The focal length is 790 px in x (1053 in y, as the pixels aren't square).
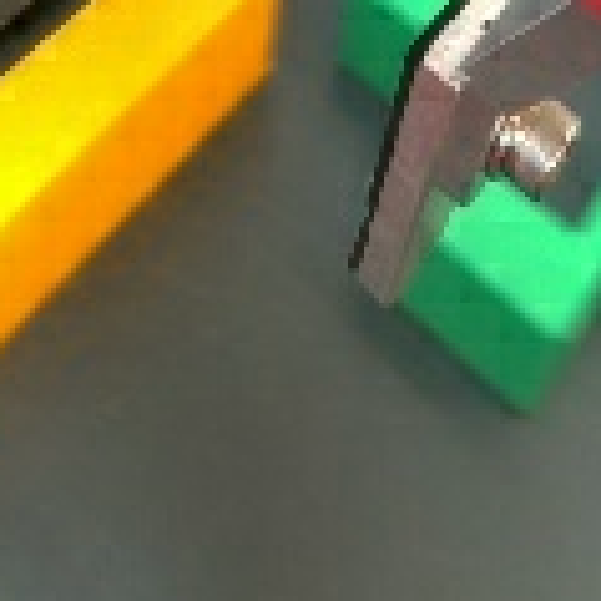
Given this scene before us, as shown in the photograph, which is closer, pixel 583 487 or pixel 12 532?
pixel 12 532

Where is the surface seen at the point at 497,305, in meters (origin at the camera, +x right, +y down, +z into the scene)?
(0.053, 0.001, 0.232)

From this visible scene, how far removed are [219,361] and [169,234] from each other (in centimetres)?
4.0

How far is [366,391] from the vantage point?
0.803ft

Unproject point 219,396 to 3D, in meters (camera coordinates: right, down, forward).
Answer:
(-0.024, 0.021, 0.238)

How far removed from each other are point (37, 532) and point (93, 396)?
0.035 m

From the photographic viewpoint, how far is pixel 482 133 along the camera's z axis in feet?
0.380

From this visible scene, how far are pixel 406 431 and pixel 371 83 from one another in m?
0.108

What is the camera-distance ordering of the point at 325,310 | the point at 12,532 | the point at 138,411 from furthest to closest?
the point at 325,310, the point at 138,411, the point at 12,532

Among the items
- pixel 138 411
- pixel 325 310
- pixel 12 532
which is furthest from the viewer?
pixel 325 310

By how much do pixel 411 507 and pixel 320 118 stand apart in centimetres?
11.4

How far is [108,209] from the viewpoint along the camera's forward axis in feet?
0.828

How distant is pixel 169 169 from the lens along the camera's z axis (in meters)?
0.273

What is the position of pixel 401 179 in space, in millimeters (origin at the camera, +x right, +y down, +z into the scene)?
(15, -14, 128)

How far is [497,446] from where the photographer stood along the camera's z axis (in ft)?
0.793

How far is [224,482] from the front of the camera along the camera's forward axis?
8.90 inches

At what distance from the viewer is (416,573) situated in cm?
22.2

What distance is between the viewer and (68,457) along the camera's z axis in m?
0.223

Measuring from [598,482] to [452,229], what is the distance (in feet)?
0.218

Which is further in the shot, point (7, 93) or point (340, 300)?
point (340, 300)

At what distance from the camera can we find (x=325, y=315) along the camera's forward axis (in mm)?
255
